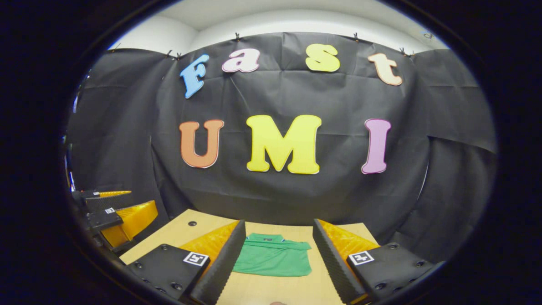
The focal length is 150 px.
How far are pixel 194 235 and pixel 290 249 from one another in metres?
0.487

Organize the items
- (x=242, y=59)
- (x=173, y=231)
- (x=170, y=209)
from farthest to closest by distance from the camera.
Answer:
(x=170, y=209) → (x=242, y=59) → (x=173, y=231)

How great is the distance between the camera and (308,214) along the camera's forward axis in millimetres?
705

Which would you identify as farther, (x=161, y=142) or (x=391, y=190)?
(x=161, y=142)

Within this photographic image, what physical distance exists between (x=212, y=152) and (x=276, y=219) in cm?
55.2

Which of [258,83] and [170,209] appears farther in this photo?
[170,209]

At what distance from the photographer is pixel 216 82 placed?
2.391 feet

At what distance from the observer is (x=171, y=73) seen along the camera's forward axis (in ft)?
2.367

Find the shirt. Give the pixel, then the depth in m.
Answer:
[273, 261], 0.438 m

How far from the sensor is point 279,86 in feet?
2.248

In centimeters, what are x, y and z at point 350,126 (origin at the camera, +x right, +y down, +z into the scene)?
(37.8, -14.8, 61.6)

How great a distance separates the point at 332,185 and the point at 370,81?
2.244ft

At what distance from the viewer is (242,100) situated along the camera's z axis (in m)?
0.719

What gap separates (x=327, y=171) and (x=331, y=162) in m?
0.050

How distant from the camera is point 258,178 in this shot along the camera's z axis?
71.7 centimetres

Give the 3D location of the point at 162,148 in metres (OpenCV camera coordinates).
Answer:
(-0.719, -0.038, 0.770)

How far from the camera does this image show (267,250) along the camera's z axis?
509mm

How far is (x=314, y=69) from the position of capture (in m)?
0.648
